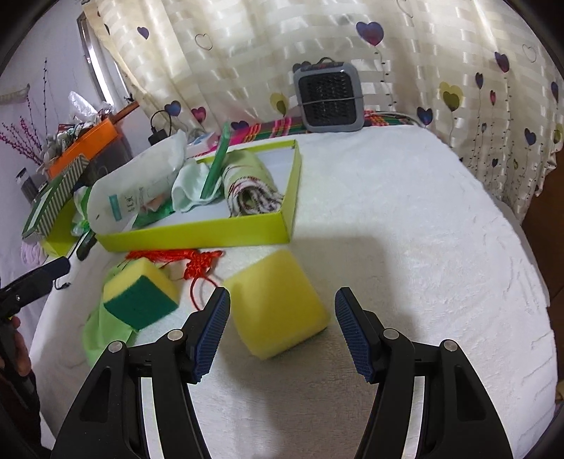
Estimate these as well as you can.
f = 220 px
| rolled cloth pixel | column 252, row 187 |
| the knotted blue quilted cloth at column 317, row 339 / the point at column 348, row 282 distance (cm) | knotted blue quilted cloth not found |
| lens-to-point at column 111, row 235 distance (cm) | 21.0 |
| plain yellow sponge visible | yep |
